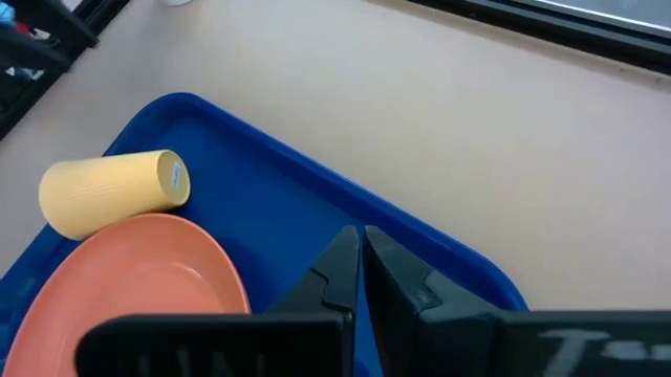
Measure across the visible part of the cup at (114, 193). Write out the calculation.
Real size ≈ 6.0 cm
Opposite edges: (110, 156), (117, 220)
Size in the image = sqrt((117 - 110)^2 + (220 - 156)^2) = 64 px
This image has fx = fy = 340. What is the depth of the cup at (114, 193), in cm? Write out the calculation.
Depth = focal length * real size / size in the image = 340 * 6.0 / 64 = 31.9 cm
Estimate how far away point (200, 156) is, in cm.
36.3
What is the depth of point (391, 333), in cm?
7.4
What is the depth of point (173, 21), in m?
0.455
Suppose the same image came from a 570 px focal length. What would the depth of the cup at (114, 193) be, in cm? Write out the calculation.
Depth = focal length * real size / size in the image = 570 * 6.0 / 64 = 53.4 cm
